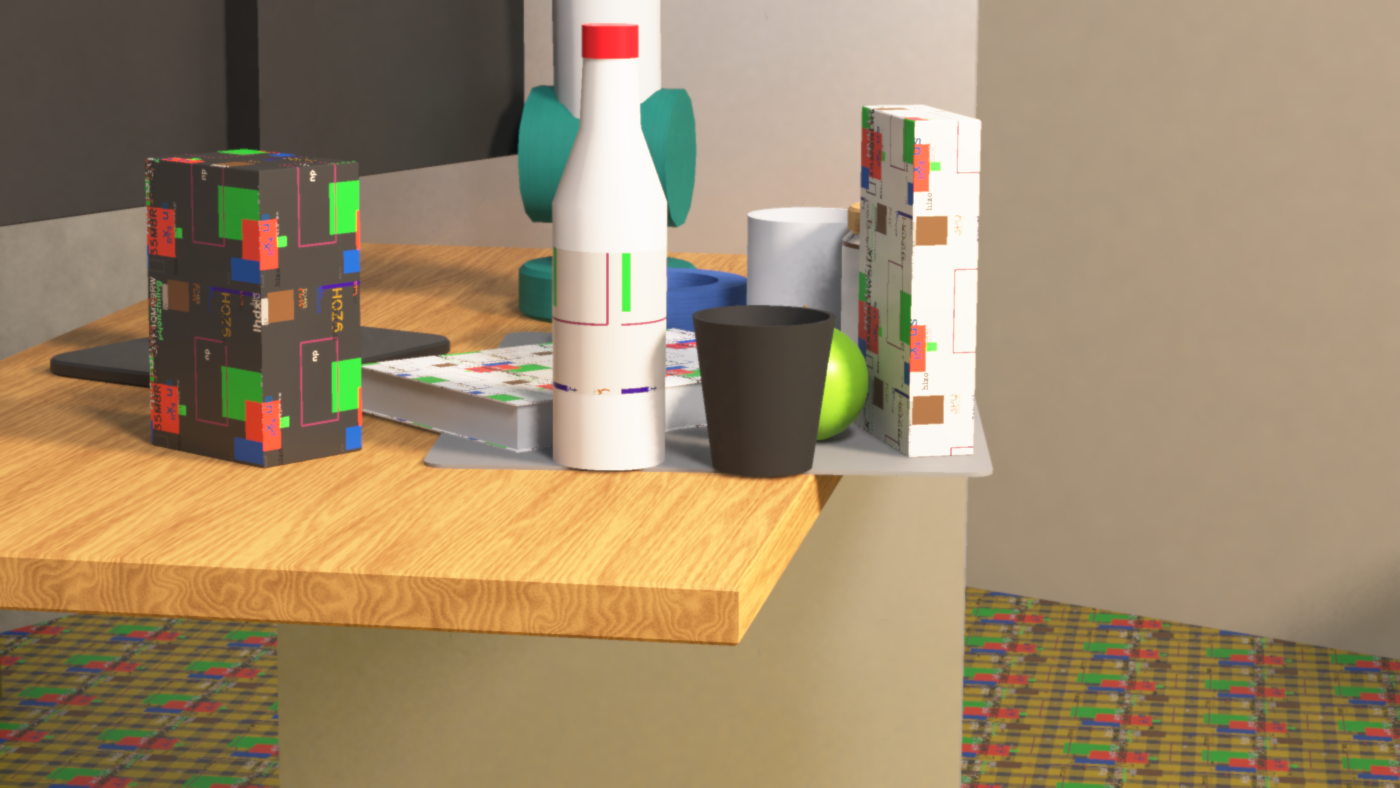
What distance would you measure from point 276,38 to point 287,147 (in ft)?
0.22

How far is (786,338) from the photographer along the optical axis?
162.8cm

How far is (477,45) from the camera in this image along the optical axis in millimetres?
2165

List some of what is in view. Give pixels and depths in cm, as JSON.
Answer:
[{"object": "box", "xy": [919, 277], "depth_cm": 168.5}]

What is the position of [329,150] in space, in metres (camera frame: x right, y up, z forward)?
(-0.239, 0.157, 2.039)

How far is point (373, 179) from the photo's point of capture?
2.58 meters

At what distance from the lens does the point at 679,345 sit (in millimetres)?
1902

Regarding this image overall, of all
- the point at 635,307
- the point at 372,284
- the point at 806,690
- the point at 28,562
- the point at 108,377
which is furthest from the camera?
the point at 806,690

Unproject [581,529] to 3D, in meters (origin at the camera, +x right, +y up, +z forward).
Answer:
(-0.057, -0.066, 1.531)

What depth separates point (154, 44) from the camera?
188.9 cm

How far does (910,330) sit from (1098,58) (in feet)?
10.13

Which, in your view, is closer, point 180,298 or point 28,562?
point 28,562

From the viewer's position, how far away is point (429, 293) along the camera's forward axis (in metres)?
2.31

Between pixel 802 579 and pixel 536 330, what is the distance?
514 mm

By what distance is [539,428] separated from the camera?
67.57 inches

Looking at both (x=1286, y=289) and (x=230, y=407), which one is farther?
(x=1286, y=289)

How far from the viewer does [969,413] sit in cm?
170.5

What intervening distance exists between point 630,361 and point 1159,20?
10.204ft
